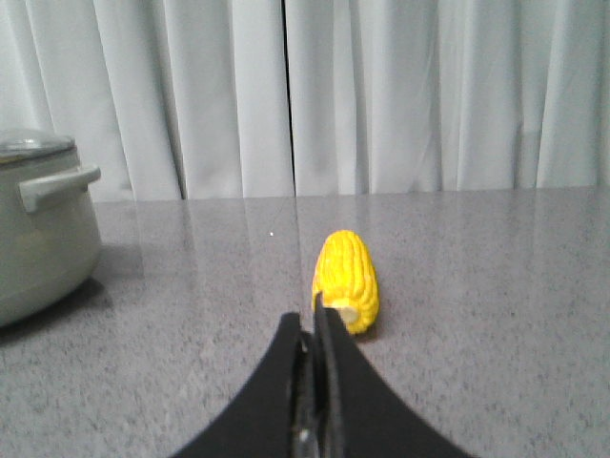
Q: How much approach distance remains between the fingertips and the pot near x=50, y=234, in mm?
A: 267 millimetres.
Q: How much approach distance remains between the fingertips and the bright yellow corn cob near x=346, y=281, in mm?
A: 214 millimetres.
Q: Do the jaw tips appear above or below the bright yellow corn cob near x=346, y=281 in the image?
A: Below.
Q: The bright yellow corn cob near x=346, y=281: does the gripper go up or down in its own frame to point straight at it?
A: Down.
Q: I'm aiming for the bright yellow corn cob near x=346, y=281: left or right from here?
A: Right.
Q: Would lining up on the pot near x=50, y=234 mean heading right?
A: No.
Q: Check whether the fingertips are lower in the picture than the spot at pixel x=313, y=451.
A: No.
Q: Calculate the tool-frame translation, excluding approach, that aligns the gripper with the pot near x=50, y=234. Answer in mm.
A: 216 millimetres left / 81 millimetres down.
